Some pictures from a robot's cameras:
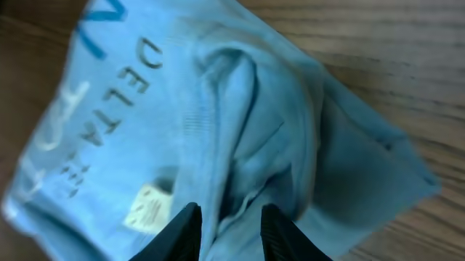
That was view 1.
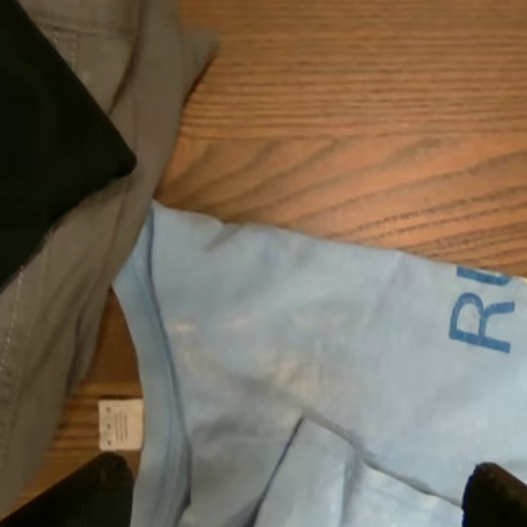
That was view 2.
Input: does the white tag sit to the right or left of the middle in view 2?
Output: left
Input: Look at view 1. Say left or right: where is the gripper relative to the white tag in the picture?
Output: right
